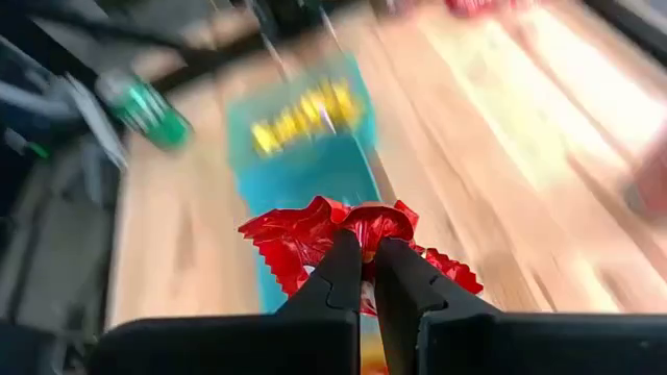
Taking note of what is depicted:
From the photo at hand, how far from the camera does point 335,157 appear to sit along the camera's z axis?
39.3cm

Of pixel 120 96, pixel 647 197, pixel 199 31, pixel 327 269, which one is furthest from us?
pixel 199 31

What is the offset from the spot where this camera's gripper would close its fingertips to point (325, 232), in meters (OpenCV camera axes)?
(-0.016, -0.002, 0.010)

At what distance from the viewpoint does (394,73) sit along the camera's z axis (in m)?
0.485

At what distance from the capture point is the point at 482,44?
461mm

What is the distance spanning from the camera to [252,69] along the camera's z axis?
59.2 cm

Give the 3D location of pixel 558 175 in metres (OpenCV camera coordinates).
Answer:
(0.226, -0.012, 0.348)

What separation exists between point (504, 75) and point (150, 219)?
53.0cm

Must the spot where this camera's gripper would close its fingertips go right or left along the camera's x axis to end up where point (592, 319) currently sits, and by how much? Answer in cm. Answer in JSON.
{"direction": "right", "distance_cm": 1.6}

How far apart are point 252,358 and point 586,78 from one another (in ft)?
1.585

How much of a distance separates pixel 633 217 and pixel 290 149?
13.43 inches

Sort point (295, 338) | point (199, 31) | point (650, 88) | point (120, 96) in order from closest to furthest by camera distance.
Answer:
point (295, 338), point (650, 88), point (120, 96), point (199, 31)

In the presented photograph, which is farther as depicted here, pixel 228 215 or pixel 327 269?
pixel 228 215

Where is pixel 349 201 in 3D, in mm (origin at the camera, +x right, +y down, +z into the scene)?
(12, 17, 405)

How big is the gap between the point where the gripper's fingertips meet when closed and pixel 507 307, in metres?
0.261

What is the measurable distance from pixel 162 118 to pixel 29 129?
15.39 inches

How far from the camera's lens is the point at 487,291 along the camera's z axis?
1.045 ft

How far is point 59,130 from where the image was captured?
68.2 centimetres

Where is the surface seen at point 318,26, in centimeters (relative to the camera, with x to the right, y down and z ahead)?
(-3.8, -28.0, 58.7)

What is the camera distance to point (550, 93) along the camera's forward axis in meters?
0.394

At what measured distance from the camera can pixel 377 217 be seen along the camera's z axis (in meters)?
0.114

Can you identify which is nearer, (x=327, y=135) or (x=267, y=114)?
(x=327, y=135)

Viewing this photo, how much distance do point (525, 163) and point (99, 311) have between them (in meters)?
0.556

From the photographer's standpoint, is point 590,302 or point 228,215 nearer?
point 590,302

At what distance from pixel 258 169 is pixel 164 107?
22.4 cm

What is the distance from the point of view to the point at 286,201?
1.397 ft

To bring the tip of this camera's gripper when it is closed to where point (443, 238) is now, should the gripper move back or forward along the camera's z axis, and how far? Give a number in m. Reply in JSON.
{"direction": "forward", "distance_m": 0.246}
